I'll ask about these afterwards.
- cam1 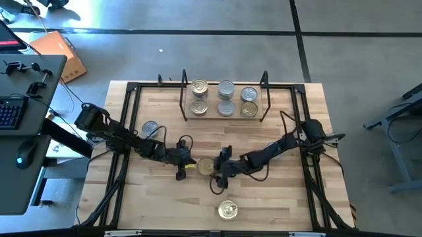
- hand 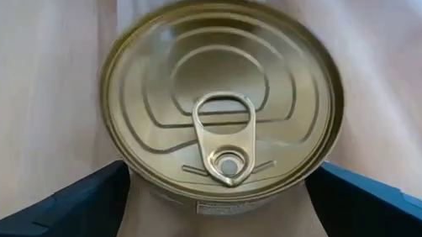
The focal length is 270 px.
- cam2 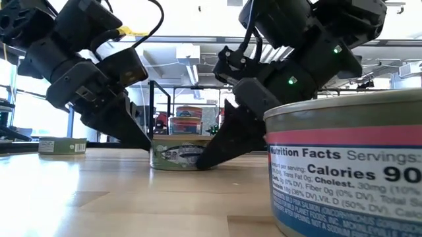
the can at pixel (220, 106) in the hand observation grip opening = 7.8 centimetres.
